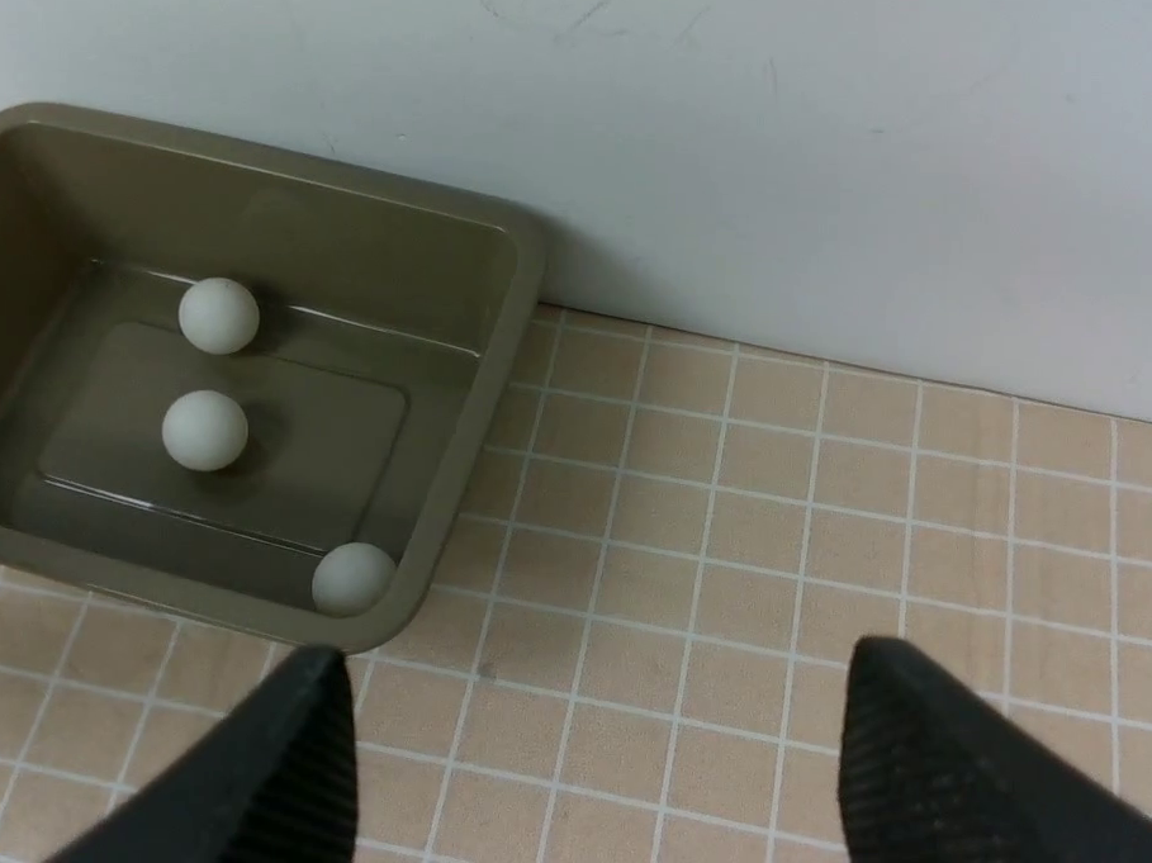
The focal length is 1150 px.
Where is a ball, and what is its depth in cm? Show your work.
Location: (204, 423)
Opposite edges: (161, 430), (247, 430)
Size in pixels = 247 - 161 = 86 px
True size: about 4.1 cm
Depth = focal length * true size / size in pixels = 1150 * 4.1 / 86 = 54.8 cm
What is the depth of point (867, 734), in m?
0.11
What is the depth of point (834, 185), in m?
0.50
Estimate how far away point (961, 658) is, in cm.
52.8
